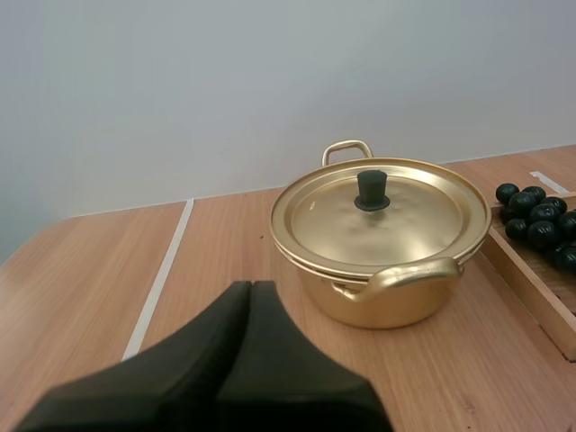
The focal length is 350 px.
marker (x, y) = Not in this picture.
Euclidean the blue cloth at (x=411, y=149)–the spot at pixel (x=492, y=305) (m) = Blue cloth not found.
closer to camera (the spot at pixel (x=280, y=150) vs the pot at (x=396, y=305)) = pot at (x=396, y=305)
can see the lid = Yes.
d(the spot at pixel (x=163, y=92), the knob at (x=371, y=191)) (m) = 0.30
